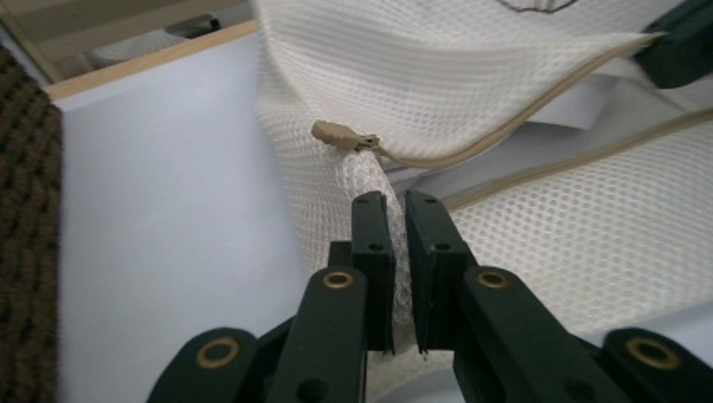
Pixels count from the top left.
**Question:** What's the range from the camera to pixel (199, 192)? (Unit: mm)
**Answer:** 203 mm

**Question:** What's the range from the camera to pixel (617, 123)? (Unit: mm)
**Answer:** 191 mm

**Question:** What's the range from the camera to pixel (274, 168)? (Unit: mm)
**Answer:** 209 mm

